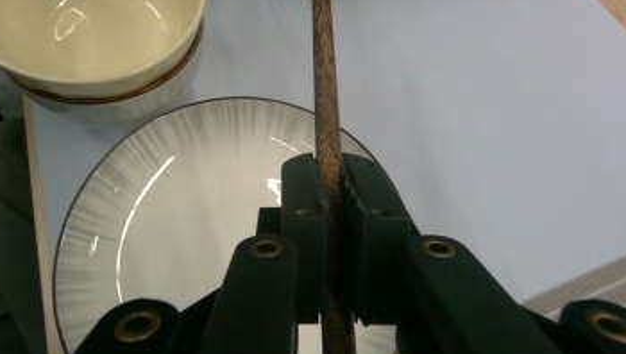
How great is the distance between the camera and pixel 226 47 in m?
0.298

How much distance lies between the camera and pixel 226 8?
0.315 m

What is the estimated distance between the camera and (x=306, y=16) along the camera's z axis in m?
0.322

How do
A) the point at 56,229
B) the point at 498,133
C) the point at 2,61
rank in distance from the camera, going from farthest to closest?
the point at 498,133 > the point at 56,229 > the point at 2,61

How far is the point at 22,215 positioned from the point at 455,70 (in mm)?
368

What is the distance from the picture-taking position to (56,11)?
0.744ft

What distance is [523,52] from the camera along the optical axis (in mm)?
341

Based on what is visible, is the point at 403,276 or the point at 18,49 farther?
the point at 18,49

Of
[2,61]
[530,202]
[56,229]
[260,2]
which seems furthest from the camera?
[260,2]

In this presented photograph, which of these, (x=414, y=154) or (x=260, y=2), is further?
(x=260, y=2)

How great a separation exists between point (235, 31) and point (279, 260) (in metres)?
0.278

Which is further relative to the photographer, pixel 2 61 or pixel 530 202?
pixel 530 202

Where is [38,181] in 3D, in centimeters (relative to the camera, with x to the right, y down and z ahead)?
(-17.5, 0.3, 23.7)

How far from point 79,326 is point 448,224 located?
22.1 centimetres

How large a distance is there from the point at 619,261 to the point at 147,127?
31.7cm

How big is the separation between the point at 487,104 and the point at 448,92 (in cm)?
3.2

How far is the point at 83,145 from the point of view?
249 millimetres

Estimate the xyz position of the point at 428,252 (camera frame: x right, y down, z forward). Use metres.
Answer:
(0.021, 0.014, 0.072)

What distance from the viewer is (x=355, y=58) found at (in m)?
0.312

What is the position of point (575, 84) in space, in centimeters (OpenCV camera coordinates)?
(22.0, -7.8, 33.4)

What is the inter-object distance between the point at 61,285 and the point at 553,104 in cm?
36.2

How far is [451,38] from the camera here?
13.21 inches

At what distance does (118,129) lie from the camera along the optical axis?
255 mm
